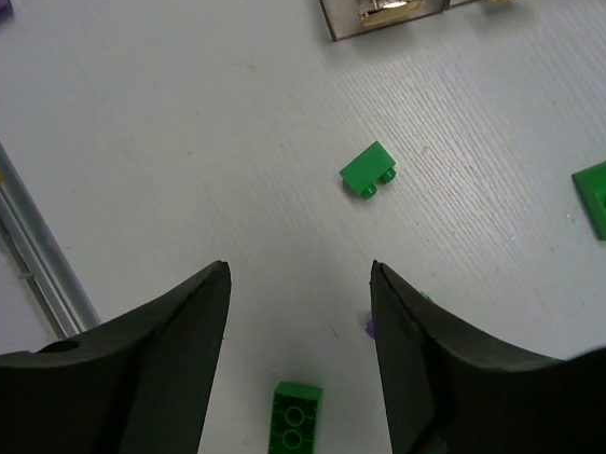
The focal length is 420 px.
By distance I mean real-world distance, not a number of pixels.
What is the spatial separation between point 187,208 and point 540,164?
0.253m

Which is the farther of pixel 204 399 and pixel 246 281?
pixel 246 281

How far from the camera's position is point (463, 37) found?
28.3 centimetres

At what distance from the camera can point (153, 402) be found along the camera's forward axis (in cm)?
8.3

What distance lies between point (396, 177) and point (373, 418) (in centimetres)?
17.2

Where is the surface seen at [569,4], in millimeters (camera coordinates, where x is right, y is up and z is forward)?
(177, 147, 270)

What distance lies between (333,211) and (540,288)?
0.149 metres

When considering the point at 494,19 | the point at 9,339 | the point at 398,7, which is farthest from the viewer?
the point at 9,339

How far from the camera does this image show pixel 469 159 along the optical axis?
0.284 metres

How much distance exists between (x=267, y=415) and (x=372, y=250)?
145 millimetres

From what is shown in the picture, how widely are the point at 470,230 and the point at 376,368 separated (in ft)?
0.382

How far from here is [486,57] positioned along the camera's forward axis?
0.921 feet

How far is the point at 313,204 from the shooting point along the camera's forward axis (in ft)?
0.999

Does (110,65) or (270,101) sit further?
(110,65)

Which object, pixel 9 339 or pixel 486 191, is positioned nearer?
pixel 486 191

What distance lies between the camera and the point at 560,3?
271mm

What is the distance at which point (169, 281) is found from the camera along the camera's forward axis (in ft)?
1.071

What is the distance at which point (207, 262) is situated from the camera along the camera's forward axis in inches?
12.62

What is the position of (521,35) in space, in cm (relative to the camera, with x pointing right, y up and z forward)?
(14.7, 12.9, 27.6)

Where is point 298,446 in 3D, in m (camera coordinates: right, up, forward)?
(-0.003, -0.149, 0.286)

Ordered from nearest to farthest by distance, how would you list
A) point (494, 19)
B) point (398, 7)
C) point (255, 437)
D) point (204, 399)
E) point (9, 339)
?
point (204, 399) → point (398, 7) → point (494, 19) → point (255, 437) → point (9, 339)

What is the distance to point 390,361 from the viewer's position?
113mm

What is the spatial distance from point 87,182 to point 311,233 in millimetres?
184
